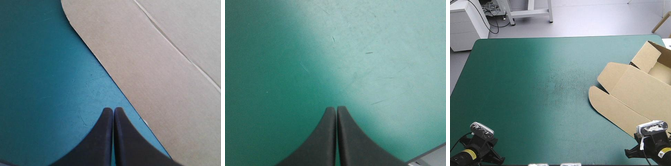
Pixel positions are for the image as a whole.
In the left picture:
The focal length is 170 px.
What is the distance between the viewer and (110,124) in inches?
3.72

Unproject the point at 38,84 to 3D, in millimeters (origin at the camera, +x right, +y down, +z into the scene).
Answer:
(-104, 13, 249)

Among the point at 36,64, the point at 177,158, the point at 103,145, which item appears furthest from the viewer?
the point at 36,64

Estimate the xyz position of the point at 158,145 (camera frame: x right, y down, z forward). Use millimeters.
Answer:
(63, 92, 224)

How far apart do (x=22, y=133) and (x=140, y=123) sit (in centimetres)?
15.6

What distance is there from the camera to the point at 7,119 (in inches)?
9.10

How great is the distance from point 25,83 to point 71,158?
8.47 inches

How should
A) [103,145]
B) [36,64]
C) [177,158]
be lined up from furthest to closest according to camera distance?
[36,64]
[177,158]
[103,145]

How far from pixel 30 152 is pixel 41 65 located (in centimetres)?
11.9

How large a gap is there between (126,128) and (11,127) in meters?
0.20

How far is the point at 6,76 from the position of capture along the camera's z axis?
0.824 ft

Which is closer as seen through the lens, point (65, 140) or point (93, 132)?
point (93, 132)

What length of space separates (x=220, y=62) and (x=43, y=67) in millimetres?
271

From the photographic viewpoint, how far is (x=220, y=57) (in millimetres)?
269

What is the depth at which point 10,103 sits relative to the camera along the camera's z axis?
238 mm

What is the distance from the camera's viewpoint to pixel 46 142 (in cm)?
22.2

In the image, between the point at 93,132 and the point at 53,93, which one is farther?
the point at 53,93

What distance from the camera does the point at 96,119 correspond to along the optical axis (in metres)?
0.23

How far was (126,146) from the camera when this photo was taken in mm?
73

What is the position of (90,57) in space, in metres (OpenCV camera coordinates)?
(-0.030, -0.027, 0.265)

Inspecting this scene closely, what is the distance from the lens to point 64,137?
0.738ft

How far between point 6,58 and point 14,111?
84 millimetres

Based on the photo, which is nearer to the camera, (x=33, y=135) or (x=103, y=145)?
(x=103, y=145)
